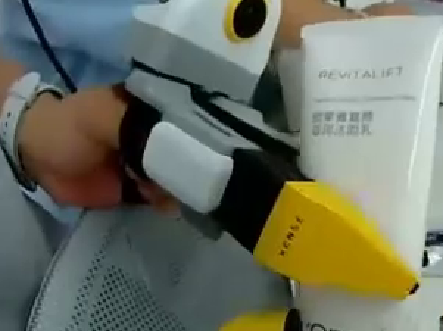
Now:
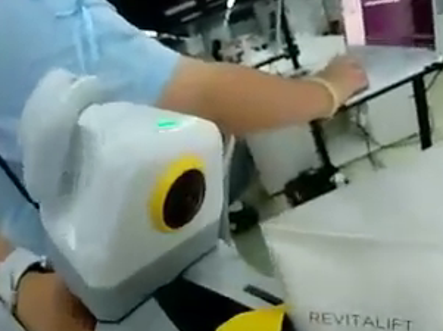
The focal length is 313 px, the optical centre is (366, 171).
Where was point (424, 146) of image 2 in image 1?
out of view
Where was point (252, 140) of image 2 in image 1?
[284, 74]
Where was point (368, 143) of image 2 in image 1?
hidden
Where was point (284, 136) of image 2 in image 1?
hidden
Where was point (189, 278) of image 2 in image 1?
moved
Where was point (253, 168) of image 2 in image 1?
[280, 102]
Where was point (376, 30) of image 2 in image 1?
out of view
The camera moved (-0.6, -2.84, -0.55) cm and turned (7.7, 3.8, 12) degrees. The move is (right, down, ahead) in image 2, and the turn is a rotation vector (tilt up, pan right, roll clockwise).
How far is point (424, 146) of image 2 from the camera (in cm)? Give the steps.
Same point in image 1: out of view, so can't triangulate
Depth by eye ≈ 90.7 cm
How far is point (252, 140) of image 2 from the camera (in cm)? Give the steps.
Same point in image 1: (284, 74)
Lens distortion: too large to triangulate
Depth by eye ≈ 173.3 cm
